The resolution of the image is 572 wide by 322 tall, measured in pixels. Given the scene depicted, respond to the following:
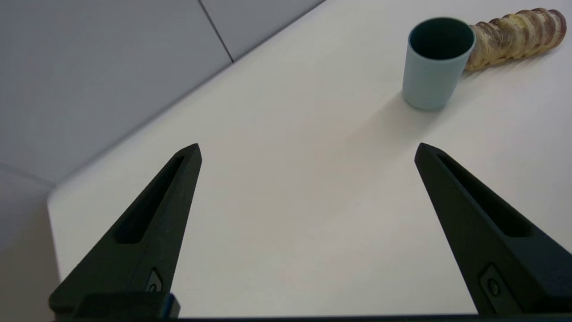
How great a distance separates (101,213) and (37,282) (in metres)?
0.358

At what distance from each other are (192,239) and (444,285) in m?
0.328

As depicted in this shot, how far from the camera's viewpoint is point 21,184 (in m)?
0.486

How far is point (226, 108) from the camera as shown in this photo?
51.0 cm

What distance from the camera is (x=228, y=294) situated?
14.49 inches

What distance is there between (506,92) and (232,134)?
0.408 metres

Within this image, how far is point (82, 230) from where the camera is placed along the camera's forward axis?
471mm

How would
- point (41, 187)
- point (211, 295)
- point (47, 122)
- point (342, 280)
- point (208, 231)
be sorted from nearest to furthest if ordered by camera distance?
point (342, 280), point (211, 295), point (208, 231), point (47, 122), point (41, 187)

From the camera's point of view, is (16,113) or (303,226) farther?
(16,113)

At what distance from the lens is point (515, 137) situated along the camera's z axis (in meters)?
0.366

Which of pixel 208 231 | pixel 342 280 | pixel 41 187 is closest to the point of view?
pixel 342 280

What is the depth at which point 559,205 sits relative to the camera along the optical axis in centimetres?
32.1

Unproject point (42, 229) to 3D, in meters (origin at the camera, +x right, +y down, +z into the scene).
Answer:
(-0.489, 0.126, 0.562)

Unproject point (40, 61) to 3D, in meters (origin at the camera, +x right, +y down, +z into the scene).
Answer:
(-0.341, -0.141, 0.390)

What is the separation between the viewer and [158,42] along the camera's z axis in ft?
1.508

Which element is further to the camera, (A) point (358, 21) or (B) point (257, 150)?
(A) point (358, 21)

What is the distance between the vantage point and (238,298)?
0.363m

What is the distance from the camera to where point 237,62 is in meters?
0.557

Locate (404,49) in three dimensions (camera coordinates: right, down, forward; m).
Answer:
(0.187, -0.189, 0.471)

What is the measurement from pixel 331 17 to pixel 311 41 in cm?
6.9

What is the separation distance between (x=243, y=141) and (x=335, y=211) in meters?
0.190

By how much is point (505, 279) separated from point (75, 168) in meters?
0.638
